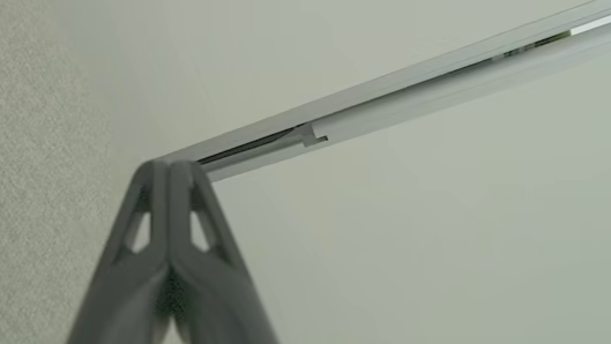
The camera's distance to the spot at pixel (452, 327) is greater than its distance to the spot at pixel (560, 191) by 14.2 centimeters.
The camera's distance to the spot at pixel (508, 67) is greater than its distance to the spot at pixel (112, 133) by 42.7 centimeters.
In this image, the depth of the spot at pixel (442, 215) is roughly 93.5 centimeters.
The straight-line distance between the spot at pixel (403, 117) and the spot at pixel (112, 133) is 53.5 centimeters.
